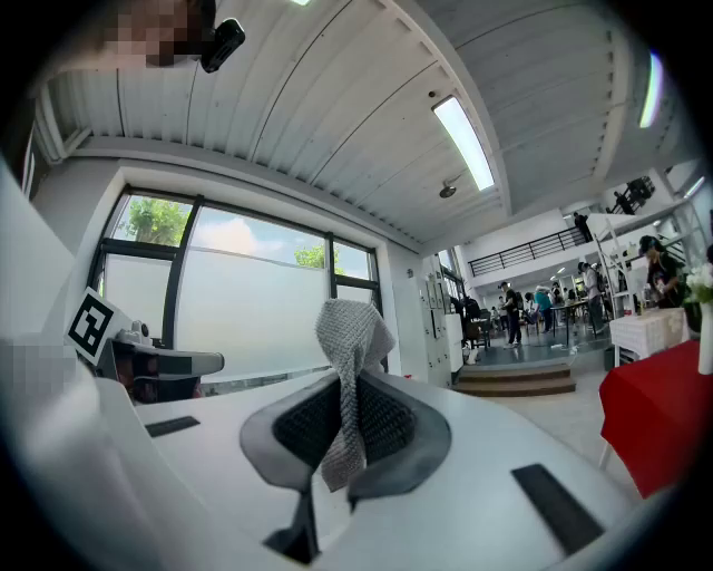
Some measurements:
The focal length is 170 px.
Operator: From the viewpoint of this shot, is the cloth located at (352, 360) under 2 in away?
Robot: nope
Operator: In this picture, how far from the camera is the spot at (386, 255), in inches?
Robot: It's 107.3 in away.
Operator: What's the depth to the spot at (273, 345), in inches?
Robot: Somewhere near 63.9 in.
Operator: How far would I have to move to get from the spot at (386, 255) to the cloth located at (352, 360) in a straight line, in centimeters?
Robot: My estimate is 275.8 cm.
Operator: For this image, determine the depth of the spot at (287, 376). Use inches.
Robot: Approximately 64.5 in.
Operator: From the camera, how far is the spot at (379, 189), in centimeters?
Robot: Maybe 197.7 cm.
